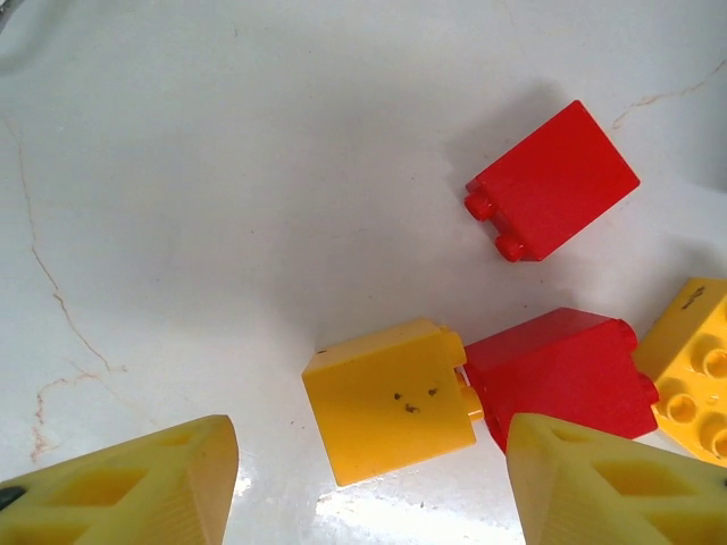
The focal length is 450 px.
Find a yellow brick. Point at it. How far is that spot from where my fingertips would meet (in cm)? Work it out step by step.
Where the fingertips would meet: at (371, 438), depth ≈ 9.4 cm
Yellow brick: at (391, 400), depth ≈ 11.5 cm
Forward = object depth - fingertip depth = 11.5 - 9.4 = 2.1 cm
Right of the fingertips ≈ 0.5 cm
Down from the fingertips ≈ -0.2 cm
Straight-line distance = √(forward² + right² + down²) = √(2.1² + 0.5² + (-0.2)²) = 2.2 cm
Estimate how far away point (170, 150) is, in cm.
14.7
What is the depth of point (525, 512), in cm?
8.5
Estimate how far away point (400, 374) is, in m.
0.12
